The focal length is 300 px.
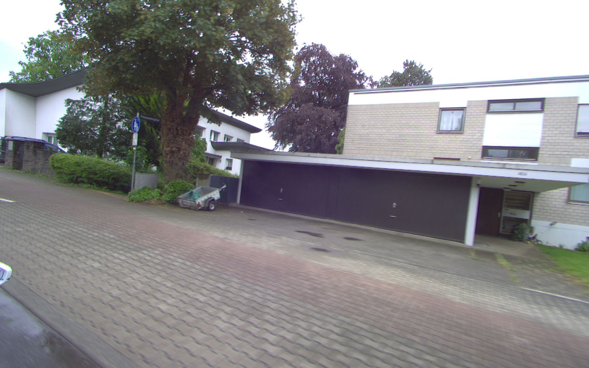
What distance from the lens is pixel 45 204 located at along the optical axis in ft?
27.6

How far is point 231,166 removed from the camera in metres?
33.0

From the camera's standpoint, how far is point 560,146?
13333 mm

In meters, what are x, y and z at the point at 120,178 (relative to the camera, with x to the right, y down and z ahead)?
(-8.51, -0.65, 14.65)

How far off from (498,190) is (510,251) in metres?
5.32

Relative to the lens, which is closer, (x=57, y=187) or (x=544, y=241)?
(x=57, y=187)

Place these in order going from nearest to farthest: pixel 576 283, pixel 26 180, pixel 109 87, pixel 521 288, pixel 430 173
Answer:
pixel 521 288 < pixel 576 283 < pixel 430 173 < pixel 109 87 < pixel 26 180

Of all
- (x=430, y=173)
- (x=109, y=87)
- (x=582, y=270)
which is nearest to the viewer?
(x=582, y=270)

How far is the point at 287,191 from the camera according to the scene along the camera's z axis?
13.8m

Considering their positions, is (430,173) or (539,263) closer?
(539,263)

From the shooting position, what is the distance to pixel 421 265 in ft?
21.0

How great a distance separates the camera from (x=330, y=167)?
42.2ft

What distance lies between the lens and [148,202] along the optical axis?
11.1 meters

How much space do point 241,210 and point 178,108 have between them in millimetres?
4762

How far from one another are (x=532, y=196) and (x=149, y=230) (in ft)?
51.3

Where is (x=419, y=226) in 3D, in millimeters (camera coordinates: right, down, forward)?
(4495, 1210, 10993)

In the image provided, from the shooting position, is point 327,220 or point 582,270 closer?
point 582,270

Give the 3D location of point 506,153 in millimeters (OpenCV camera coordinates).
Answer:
(12381, -2173, 17804)

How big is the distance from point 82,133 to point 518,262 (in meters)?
19.5

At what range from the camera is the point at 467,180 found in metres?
10.3

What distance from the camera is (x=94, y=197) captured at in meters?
11.1

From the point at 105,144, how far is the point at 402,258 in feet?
50.6

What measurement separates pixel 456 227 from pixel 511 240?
517cm
